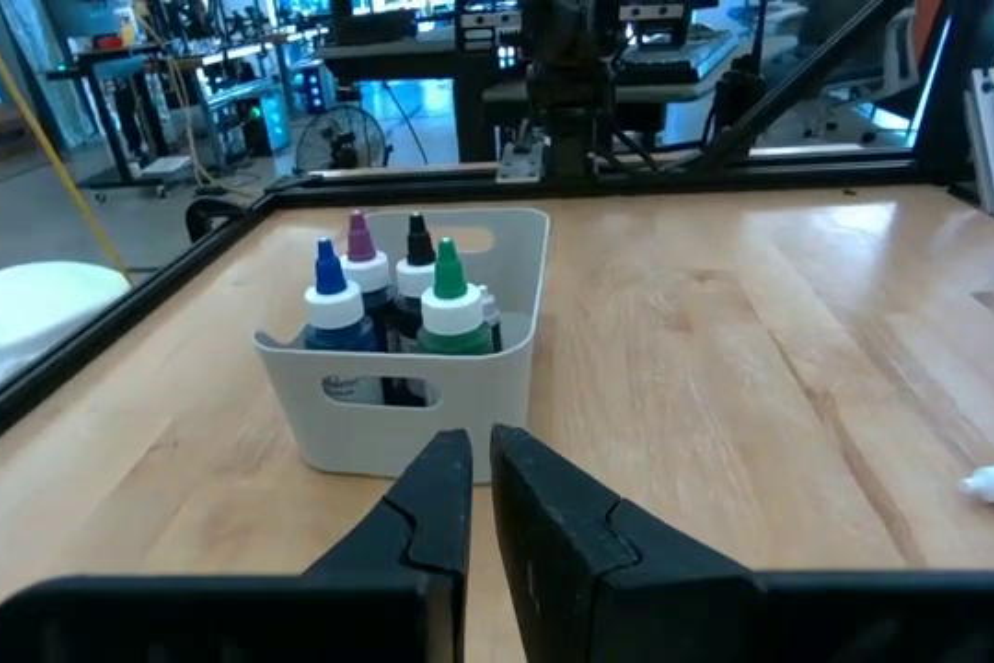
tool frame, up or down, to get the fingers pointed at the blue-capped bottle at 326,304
down
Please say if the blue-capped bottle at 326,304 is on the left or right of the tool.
left
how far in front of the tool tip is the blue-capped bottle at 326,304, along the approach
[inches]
about 6.6 in
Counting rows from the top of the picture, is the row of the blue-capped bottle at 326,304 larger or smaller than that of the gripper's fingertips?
smaller
